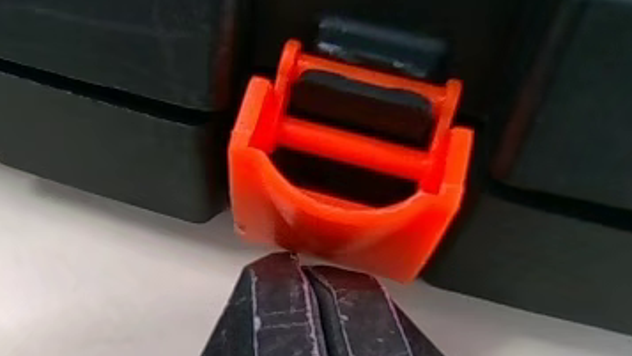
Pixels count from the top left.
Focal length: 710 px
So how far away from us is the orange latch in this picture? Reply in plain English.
The depth of the orange latch is 0.079 m.

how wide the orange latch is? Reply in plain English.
A gripper closing on the orange latch needs an opening of about 0.026 m.

